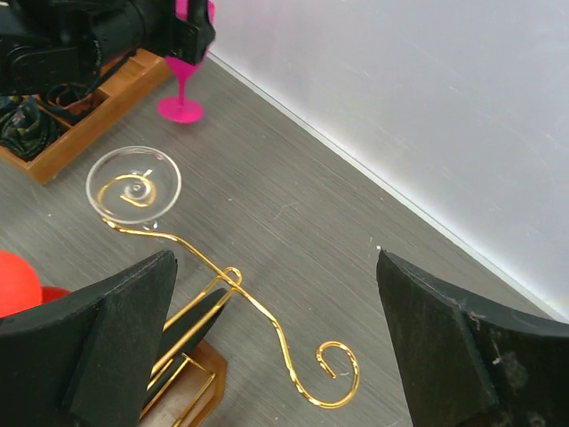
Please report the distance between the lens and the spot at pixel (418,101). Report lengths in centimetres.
around 51.6 cm
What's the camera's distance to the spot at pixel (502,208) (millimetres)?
around 549 mm
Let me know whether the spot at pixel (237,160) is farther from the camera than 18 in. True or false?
true
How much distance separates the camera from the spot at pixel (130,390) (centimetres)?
around 10.6 cm
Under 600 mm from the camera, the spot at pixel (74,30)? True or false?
true
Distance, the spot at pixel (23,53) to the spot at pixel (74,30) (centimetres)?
around 4.7 cm
